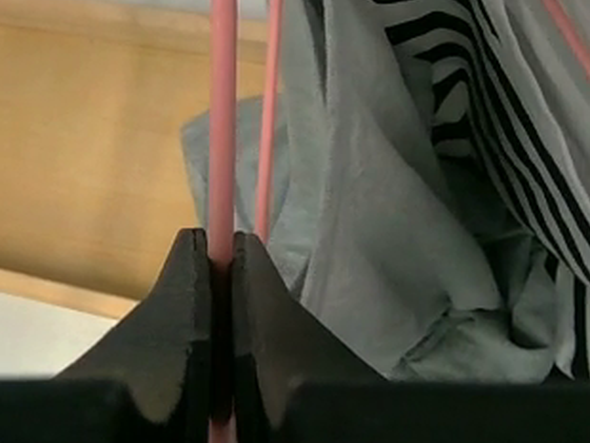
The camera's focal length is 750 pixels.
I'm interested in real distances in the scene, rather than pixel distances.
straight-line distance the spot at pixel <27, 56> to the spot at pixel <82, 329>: 9.4 inches
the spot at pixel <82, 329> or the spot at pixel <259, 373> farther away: the spot at pixel <82, 329>
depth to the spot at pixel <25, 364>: 22.9 inches
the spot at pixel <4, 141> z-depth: 24.0 inches
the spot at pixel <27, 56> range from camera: 24.4 inches
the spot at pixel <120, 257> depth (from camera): 23.0 inches
